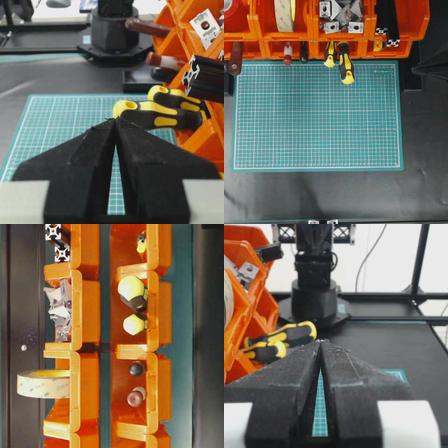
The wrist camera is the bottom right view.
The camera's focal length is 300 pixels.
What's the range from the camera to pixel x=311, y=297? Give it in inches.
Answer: Roughly 30.1in.
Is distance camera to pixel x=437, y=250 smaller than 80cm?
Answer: nope
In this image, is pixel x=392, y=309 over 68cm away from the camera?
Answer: yep
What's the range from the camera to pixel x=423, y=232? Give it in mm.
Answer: About 887mm from the camera.
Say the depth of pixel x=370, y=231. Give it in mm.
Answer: About 1743mm from the camera.
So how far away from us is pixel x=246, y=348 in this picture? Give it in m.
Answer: It's roughly 0.388m from the lens.
